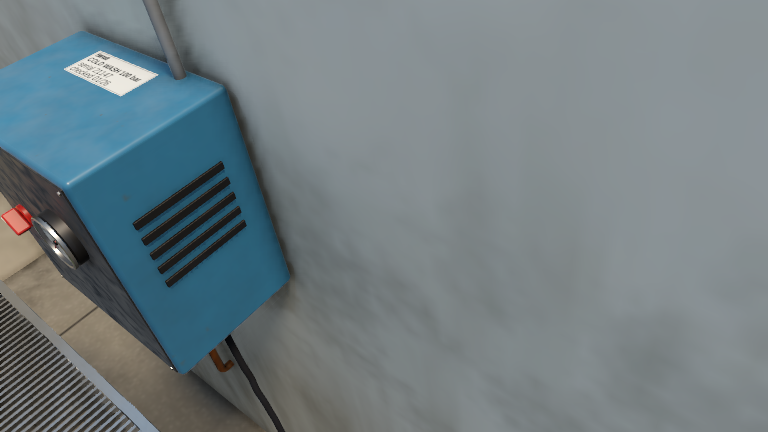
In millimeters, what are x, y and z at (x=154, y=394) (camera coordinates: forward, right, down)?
(2021, -769, 598)

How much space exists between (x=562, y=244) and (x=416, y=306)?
0.276 metres

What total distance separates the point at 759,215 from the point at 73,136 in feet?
2.157

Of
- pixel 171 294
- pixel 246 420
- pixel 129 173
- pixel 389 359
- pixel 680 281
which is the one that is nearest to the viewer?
pixel 680 281

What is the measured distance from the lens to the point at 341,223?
748 mm

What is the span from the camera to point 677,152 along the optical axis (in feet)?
1.294

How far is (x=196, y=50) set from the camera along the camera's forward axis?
0.721 metres

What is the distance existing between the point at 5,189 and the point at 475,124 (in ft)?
2.273

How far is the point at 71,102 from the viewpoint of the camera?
2.394 feet

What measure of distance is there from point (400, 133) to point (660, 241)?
244mm

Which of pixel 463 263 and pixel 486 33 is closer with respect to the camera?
pixel 486 33

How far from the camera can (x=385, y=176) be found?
0.625 meters

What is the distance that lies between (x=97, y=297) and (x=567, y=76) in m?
0.762

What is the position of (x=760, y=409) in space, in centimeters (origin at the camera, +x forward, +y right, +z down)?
(48.4, 30.2, 15.5)

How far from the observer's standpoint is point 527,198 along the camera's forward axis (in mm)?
510

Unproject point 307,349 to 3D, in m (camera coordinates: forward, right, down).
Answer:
(1.129, -0.143, 0.250)

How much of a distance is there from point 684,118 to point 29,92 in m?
0.750

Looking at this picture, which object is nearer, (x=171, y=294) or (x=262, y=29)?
(x=262, y=29)

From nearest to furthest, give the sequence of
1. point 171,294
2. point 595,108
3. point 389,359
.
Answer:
point 595,108 < point 171,294 < point 389,359

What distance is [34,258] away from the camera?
2.584 metres

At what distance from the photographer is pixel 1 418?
3.535 feet

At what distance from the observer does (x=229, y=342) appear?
961 mm

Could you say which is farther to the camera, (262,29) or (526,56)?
(262,29)
